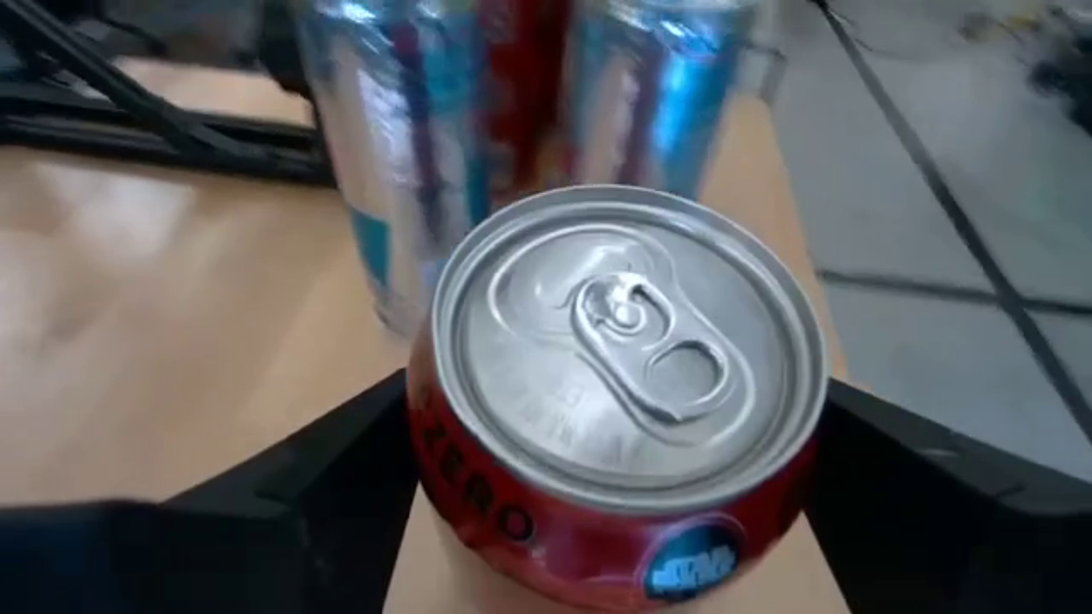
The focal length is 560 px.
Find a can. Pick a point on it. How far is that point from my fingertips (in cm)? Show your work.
Where the fingertips would meet: at (601, 401), depth ~ 10.9 cm
Can: at (654, 48), depth ~ 14.9 cm
Ahead = object depth - fingertip depth = 14.9 - 10.9 = 4.0 cm
Right of the fingertips ~ 1.8 cm
Down from the fingertips ~ -8.8 cm
Straight-line distance = sqrt(ahead**2 + right**2 + down**2) = sqrt(4.0**2 + 1.8**2 + (-8.8)**2) = 9.8 cm
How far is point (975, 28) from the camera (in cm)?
353.4
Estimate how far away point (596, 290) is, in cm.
8.3
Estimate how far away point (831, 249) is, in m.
1.876
